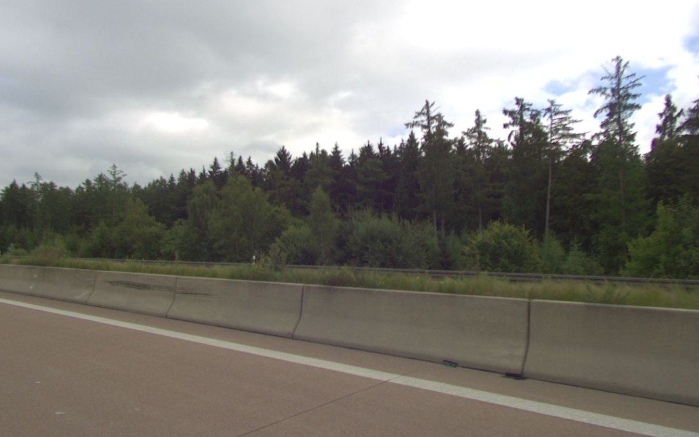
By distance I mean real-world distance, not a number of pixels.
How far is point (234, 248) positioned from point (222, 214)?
4431mm

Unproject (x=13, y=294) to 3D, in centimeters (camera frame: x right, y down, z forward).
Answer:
(-1004, 218, 1491)

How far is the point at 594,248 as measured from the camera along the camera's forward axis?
232 ft

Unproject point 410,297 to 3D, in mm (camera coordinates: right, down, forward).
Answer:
(792, 1014, 6839)

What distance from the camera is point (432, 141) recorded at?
8120cm

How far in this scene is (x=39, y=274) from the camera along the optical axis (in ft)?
47.4

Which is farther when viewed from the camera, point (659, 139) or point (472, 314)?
point (659, 139)

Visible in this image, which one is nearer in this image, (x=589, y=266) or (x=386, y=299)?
(x=386, y=299)

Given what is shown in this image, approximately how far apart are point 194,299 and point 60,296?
567 cm

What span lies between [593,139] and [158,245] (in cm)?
6249

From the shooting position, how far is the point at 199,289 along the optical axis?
9.65 metres

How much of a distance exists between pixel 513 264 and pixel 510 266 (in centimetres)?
131

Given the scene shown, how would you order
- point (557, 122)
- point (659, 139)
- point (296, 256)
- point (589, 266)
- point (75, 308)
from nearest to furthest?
point (75, 308) < point (296, 256) < point (589, 266) < point (557, 122) < point (659, 139)

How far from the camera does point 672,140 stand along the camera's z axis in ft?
261

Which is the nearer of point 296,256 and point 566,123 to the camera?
point 296,256

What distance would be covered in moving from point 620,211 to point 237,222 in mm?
45698

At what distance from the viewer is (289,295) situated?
8.19 metres

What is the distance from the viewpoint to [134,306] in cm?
1081

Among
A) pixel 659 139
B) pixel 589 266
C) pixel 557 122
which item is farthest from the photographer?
pixel 659 139

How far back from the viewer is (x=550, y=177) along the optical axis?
74182 mm

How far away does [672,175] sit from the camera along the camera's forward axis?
77.5 metres

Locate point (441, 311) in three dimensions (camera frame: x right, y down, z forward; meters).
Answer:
(1.13, 1.12, 6.48)

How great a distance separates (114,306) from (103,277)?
117 centimetres
